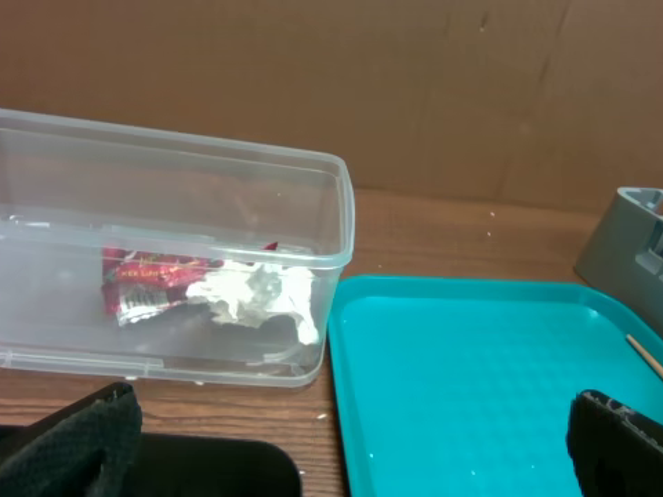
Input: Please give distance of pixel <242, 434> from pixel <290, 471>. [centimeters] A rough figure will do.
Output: The distance is about 7 centimeters.
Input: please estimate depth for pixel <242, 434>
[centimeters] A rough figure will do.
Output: It's 27 centimeters away.
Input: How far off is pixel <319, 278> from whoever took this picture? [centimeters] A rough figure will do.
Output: Pixel <319, 278> sits about 27 centimeters away.
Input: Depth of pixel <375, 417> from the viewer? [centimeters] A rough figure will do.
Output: Roughly 29 centimeters from the viewpoint.
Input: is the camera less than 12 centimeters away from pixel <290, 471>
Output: no
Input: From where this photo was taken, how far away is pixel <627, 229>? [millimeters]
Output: That's 454 millimeters.
